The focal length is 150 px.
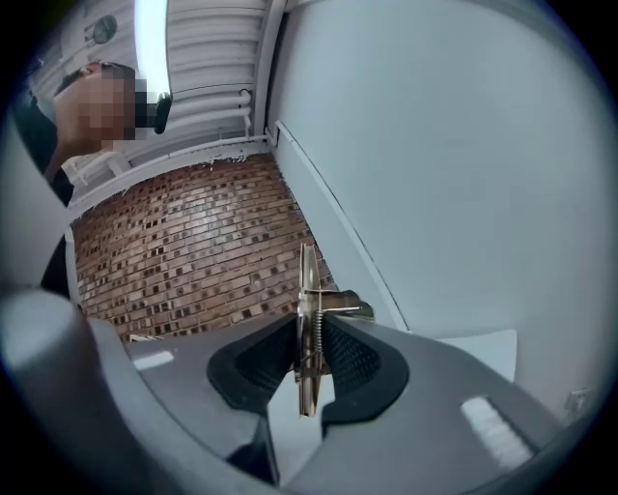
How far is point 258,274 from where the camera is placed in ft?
2.732

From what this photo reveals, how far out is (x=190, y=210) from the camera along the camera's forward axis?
86.5cm

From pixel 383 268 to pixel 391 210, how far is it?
0.230 metres

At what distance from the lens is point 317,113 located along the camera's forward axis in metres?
0.594

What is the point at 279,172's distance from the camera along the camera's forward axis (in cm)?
124.1

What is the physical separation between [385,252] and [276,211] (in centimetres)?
81.3

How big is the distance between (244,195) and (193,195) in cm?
41.6

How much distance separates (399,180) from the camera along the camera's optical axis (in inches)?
15.18

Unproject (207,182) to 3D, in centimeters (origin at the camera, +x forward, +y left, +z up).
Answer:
(99.9, 87.0, 49.8)

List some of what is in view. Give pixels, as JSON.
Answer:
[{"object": "plate", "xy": [306, 289]}]

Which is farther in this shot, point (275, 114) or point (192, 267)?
point (275, 114)

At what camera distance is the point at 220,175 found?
1060 millimetres

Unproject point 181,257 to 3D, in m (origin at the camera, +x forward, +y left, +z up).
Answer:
(0.726, 0.821, -0.093)

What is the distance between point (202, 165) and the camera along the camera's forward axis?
105.5 centimetres

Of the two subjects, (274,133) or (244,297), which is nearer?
(244,297)

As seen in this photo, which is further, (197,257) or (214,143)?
(214,143)

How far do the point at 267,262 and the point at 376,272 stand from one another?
0.622m

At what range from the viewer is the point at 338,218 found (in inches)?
28.11
